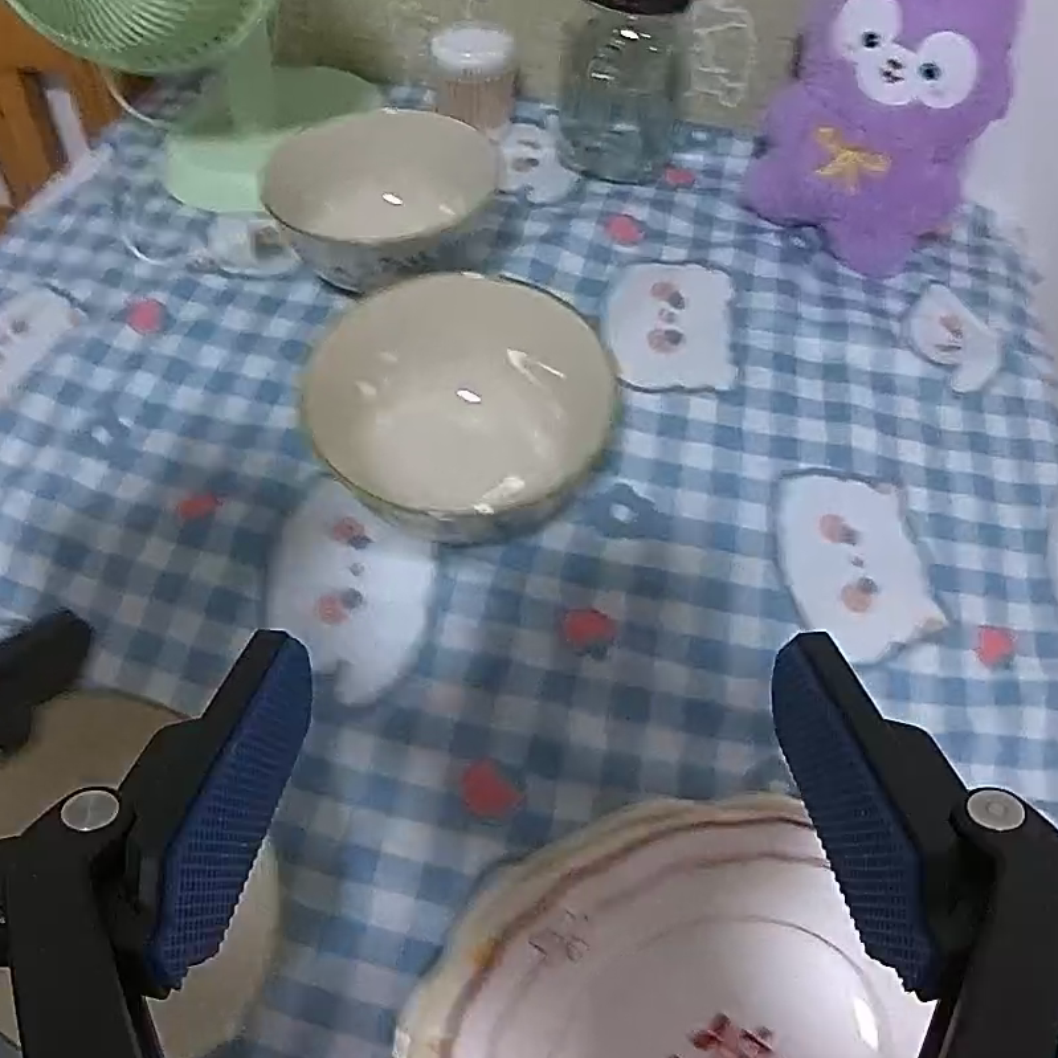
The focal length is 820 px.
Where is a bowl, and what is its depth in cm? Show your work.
Pixel: (461, 401)
Endpoints: (363, 499), (561, 301)
Size in pixels = sqrt((561 - 363)^2 + (499 - 301)^2) = 280 px
Actual size: about 12.0 cm
Depth = focal length * actual size / size in pixels = 820 * 12.0 / 280 = 35.1 cm
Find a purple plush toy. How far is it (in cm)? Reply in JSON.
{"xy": [902, 73], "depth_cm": 41.1}
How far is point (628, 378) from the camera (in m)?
0.419
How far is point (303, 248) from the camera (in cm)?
38.9
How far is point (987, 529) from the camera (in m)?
0.373
